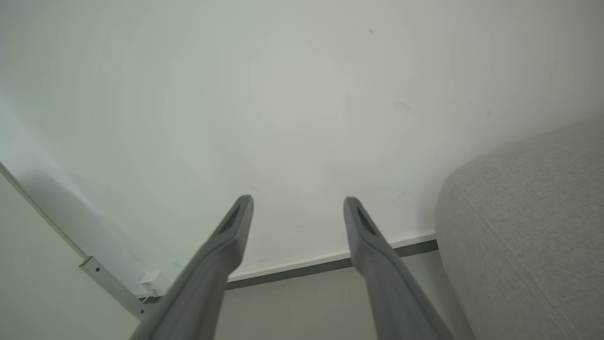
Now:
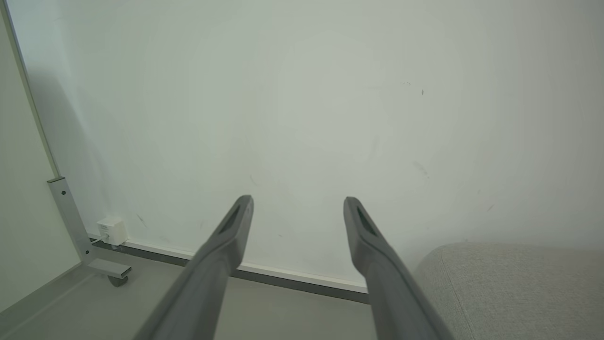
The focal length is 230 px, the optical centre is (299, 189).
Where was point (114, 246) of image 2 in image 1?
[163, 296]
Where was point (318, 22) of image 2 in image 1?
[240, 12]
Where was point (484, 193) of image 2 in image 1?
[476, 102]
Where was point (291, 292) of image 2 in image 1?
[333, 273]
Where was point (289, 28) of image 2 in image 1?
[217, 31]
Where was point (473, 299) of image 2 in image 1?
[496, 212]
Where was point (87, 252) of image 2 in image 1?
[142, 311]
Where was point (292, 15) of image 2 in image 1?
[214, 17]
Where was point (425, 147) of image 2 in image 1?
[397, 84]
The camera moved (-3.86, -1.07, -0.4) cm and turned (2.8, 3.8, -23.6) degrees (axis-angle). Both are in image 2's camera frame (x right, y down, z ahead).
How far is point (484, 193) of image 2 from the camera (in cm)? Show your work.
Same point in image 1: (476, 102)
Lens distortion: too large to triangulate
Depth ~ 50.0 cm
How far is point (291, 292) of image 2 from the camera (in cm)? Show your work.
Same point in image 1: (333, 273)
Lens distortion: small
Without the rotation = (333, 273) rotated by (-2.8, -3.8, 23.6) degrees = (279, 289)
Shift in x = 279 - 291 = -12 px
Pixels from centre = 279 - 299 = -20 px
Depth = (focal length * move right - pixels from centre * move ahead) / shift = (230 * (-3.86) - (-20) * (-0.4)) / (-12) = (-887.8 - 8) / (-12) = -895.8 / (-12) = 74.6 cm
